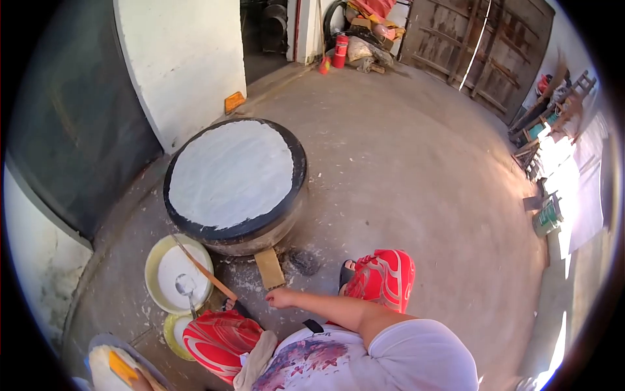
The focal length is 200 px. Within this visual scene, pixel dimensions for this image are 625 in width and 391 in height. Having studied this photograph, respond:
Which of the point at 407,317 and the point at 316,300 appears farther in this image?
the point at 316,300

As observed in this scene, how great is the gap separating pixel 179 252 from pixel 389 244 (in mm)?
1001

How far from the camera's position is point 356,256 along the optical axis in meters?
0.859

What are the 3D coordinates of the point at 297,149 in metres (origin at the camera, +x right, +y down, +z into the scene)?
(-0.055, -0.139, 0.790)

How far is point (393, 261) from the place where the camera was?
43.0cm

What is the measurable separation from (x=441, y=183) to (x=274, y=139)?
1179 mm

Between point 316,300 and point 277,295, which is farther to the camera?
point 277,295

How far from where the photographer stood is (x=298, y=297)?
453 millimetres

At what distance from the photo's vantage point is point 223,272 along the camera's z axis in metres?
0.759

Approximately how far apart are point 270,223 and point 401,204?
0.802 metres

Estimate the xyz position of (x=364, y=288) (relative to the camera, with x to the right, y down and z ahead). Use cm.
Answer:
(13.5, 26.4, 45.2)

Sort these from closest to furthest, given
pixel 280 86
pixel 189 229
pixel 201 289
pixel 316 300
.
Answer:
pixel 316 300, pixel 189 229, pixel 201 289, pixel 280 86

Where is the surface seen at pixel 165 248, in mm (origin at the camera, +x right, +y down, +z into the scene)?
(-608, 267, 645)

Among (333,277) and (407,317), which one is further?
(333,277)

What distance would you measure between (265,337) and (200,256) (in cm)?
42.6

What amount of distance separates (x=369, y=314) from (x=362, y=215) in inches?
27.57

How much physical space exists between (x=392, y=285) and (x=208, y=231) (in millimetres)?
554

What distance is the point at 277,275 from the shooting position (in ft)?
2.341

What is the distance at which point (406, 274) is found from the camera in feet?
1.342

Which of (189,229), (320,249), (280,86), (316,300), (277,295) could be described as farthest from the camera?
(280,86)

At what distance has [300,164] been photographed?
75.0 centimetres

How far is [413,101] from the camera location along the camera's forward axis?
1832 millimetres

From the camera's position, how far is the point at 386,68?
2.123m
